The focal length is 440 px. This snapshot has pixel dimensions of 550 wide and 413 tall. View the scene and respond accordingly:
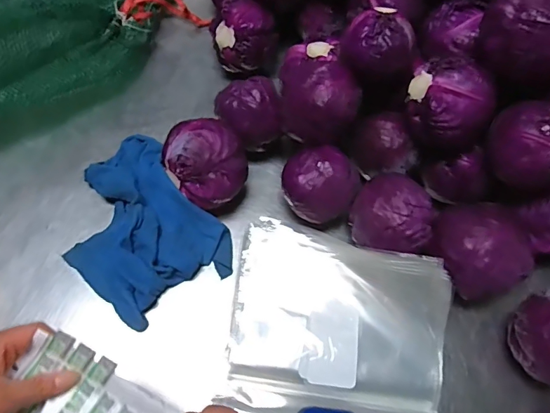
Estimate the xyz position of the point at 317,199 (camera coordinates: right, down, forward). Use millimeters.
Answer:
(56, -10, 586)

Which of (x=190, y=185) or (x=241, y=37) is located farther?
(x=241, y=37)

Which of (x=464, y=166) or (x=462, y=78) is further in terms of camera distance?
(x=464, y=166)

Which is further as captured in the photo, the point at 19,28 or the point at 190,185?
the point at 19,28

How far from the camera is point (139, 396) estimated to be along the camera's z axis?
1.257 feet

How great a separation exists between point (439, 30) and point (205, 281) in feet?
1.564

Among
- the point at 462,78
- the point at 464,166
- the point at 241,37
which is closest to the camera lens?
the point at 462,78

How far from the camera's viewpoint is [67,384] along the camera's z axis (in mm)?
371

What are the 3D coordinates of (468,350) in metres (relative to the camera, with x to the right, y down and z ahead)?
(0.264, 0.196, 0.604)

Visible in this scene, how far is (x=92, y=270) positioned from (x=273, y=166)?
0.312m

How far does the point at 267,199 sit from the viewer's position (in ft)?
2.257

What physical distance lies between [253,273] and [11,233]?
1.176 feet

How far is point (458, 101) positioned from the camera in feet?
1.771

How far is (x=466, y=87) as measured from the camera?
21.06 inches

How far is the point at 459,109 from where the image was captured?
1.783ft

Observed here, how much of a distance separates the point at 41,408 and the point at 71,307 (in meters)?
0.249

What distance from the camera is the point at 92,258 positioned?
610 mm

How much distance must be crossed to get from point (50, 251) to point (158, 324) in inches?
7.54

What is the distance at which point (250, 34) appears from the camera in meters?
0.684

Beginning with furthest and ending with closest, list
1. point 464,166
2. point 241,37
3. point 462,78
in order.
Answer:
point 241,37 > point 464,166 > point 462,78

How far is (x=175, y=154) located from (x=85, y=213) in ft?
0.631

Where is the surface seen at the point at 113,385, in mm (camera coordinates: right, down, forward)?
(-138, 152, 379)

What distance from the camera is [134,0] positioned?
0.763m
